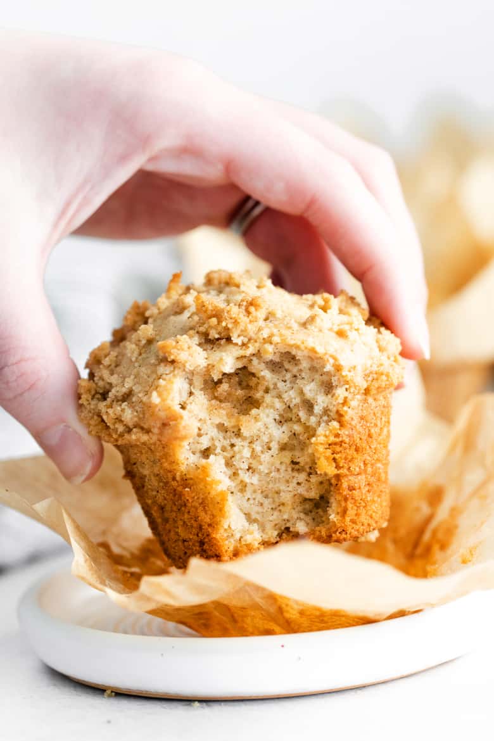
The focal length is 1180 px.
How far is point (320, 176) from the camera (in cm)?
31.5
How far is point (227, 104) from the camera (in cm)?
30.9
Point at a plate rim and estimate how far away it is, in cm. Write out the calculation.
Position in the image: (213, 641)
Edge pixels: (17, 615), (476, 596)
Size in pixels = √((476 − 17)² + (615 − 596)²) = 459 px
Actual size ≈ 10.7 cm
Distance from the camera = focal length × actual size ÷ size in pixels = 1180 × 10.7 ÷ 459 = 27.5 cm
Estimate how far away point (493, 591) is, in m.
0.28
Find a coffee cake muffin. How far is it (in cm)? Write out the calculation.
Position in the image: (248, 415)
Edge pixels: (83, 379), (386, 448)
Size in pixels = √((386 − 83)² + (448 − 379)²) = 311 px
Actual size ≈ 7.3 cm
Distance from the camera = focal length × actual size ÷ size in pixels = 1180 × 7.3 ÷ 311 = 27.7 cm
